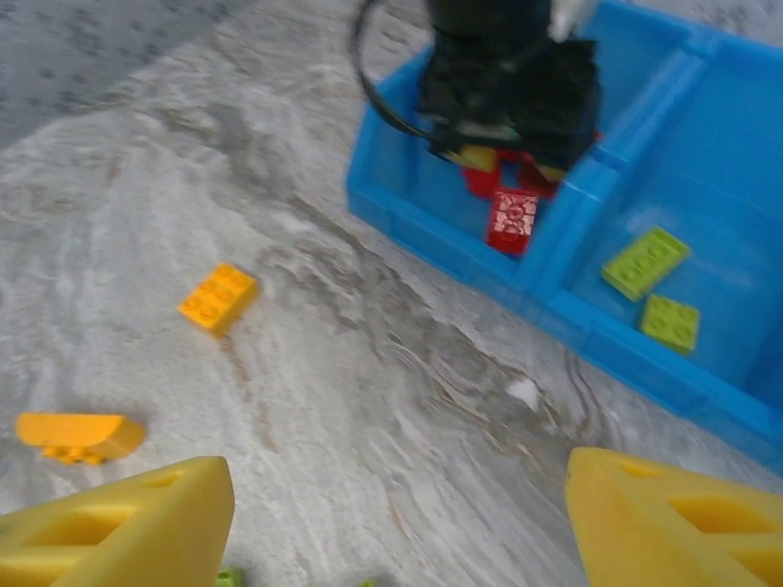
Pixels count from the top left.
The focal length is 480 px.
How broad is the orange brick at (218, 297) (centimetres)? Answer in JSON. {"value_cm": 4.9}
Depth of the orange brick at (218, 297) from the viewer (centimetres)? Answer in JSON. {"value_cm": 33.5}
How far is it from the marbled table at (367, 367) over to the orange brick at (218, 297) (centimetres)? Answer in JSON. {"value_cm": 11.6}
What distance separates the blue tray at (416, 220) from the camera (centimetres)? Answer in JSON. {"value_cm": 32.2}
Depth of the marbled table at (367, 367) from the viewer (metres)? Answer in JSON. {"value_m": 0.325}
